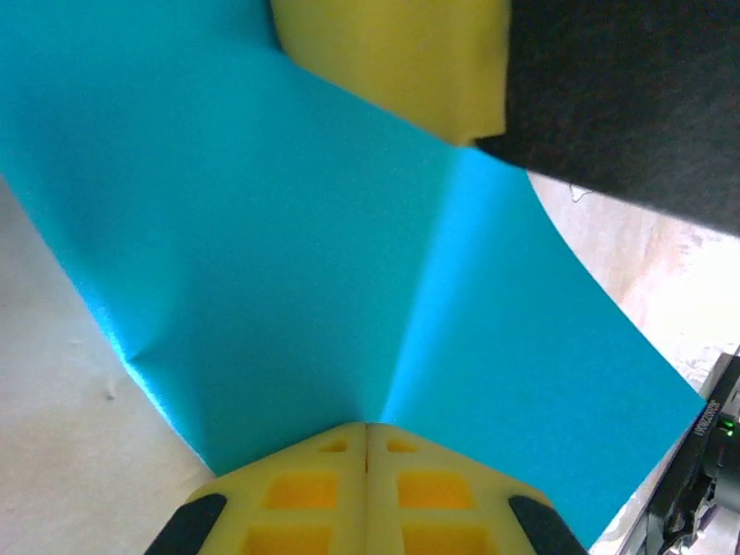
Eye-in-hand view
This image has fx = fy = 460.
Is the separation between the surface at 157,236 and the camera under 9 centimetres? Yes
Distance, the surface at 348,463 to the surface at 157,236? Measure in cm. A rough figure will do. 5 centimetres
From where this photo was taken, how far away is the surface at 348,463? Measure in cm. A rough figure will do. 7 centimetres
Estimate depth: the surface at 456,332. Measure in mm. 107 millimetres
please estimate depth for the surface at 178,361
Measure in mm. 66 millimetres
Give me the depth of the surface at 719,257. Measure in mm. 283 millimetres
